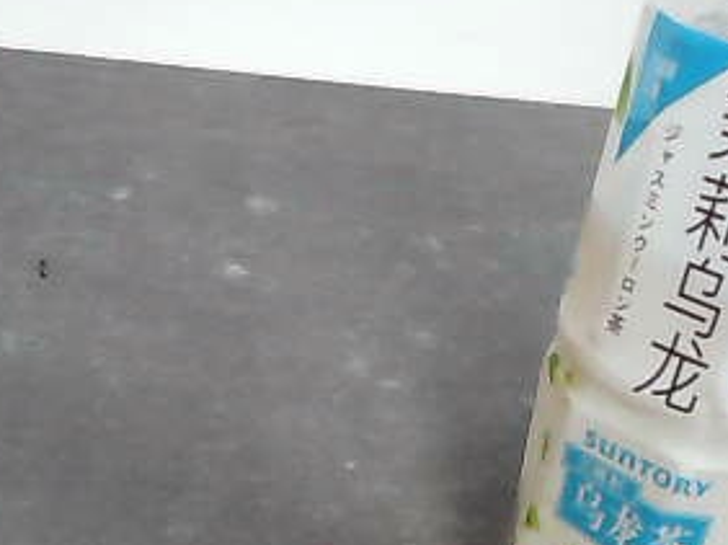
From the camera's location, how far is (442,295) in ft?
1.616

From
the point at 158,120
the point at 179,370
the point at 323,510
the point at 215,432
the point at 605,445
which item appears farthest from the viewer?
the point at 158,120

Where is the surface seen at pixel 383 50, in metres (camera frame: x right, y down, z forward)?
(0.011, -0.136, 0.739)

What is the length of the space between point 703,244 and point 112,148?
425 millimetres

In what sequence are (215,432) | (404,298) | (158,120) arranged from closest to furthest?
(215,432) → (404,298) → (158,120)

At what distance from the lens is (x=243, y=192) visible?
1.837ft

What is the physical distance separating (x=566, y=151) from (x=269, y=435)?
0.358 meters

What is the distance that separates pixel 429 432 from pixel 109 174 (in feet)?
0.770

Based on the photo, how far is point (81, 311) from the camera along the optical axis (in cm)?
43.2

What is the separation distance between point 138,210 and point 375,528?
0.760 feet

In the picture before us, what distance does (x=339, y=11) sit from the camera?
0.723 metres

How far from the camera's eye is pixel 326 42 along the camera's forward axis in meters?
0.730

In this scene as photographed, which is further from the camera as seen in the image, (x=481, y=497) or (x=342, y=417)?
(x=342, y=417)

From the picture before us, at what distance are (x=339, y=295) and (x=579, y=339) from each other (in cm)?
25.5

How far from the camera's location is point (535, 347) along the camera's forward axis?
46.4cm

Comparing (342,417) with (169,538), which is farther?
(342,417)

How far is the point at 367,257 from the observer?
0.516 meters

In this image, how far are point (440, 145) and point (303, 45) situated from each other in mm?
126

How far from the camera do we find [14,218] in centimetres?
49.4

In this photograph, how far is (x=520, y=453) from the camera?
1.290 ft

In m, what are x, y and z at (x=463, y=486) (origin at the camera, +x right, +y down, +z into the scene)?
(0.032, 0.068, 0.370)

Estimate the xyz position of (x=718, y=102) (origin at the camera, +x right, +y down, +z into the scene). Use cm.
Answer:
(5.7, -2.7, 19.6)

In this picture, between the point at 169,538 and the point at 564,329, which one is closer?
the point at 564,329
